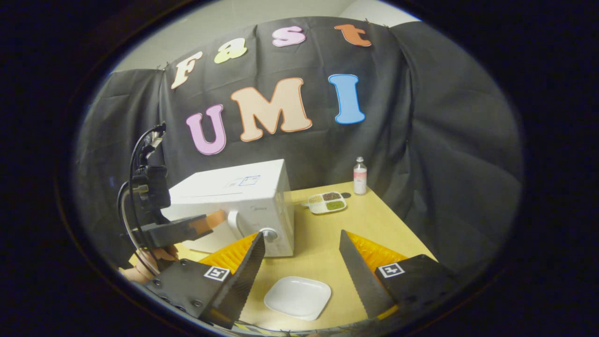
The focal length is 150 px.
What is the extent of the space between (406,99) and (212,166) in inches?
44.22

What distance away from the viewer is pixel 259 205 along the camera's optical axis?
11.22 inches

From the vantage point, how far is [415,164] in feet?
2.055

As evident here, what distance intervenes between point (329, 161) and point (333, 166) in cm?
4.0

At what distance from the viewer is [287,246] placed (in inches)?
13.12

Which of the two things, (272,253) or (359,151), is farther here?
(359,151)

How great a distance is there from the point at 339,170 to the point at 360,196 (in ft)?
0.633

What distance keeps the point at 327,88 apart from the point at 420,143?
557 millimetres

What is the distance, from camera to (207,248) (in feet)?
1.123

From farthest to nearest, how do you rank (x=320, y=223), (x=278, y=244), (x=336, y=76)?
1. (x=336, y=76)
2. (x=320, y=223)
3. (x=278, y=244)

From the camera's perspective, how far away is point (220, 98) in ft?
1.969

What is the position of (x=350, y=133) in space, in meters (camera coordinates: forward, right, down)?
(0.663, 0.238, -0.205)

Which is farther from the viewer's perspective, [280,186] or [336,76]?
[336,76]

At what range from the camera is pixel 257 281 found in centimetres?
27.5

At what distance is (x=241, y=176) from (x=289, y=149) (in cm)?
33.9

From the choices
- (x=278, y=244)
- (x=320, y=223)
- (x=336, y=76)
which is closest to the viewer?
(x=278, y=244)

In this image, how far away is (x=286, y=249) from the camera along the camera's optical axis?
335 millimetres

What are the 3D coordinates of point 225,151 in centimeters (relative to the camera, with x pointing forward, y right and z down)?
(70.5, -39.0, -11.7)

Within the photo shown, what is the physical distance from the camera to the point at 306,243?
0.412 m

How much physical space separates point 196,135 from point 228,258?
0.848 meters

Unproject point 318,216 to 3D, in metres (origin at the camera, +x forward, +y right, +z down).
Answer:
(0.538, 0.068, 0.192)

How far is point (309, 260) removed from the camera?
13.48 inches
